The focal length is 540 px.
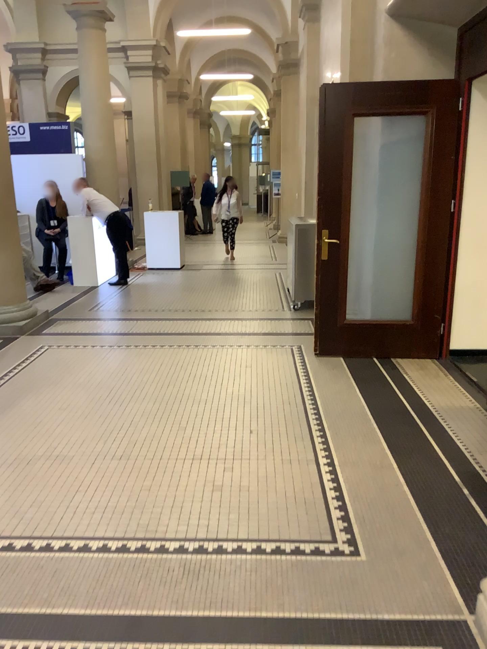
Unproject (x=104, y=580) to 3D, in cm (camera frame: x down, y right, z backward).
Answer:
(99, -52, -203)

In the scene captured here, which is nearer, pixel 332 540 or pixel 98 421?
pixel 332 540

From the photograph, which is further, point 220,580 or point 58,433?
point 58,433

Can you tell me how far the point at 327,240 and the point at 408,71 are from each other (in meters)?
1.46

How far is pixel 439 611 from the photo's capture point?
187 cm

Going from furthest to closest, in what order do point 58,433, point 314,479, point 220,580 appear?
1. point 58,433
2. point 314,479
3. point 220,580

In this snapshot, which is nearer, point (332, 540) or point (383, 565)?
point (383, 565)

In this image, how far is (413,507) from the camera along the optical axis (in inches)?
97.0

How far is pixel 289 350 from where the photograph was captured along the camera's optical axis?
475 centimetres

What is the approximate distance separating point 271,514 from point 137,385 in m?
1.82

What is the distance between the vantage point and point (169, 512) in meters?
2.44

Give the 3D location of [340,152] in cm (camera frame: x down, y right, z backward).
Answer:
(-128, 76, -418)

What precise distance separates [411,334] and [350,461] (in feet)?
6.57

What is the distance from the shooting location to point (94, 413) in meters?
3.47

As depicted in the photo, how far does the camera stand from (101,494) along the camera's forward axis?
8.47 ft

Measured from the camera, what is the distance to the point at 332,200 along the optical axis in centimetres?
427

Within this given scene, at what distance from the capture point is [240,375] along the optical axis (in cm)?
416

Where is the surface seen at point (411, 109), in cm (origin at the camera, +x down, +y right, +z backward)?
(-162, 131, -418)

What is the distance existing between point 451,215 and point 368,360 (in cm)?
132

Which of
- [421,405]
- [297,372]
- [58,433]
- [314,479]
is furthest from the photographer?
[297,372]

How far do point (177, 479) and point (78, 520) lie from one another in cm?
51

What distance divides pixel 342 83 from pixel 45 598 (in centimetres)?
400

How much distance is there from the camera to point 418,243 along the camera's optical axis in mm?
4480
